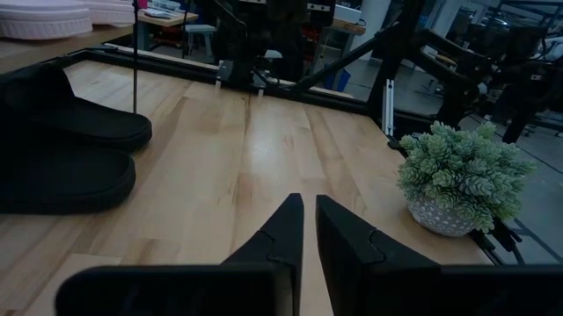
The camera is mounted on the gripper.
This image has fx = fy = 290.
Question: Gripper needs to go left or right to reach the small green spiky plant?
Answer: Right.

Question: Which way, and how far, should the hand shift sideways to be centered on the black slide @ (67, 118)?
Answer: Left by 300 mm.

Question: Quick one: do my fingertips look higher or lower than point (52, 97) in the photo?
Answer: Lower.

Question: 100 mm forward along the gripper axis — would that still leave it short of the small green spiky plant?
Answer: Yes.

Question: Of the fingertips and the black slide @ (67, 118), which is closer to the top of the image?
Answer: The black slide @ (67, 118).

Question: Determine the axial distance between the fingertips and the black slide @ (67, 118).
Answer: 275 mm.

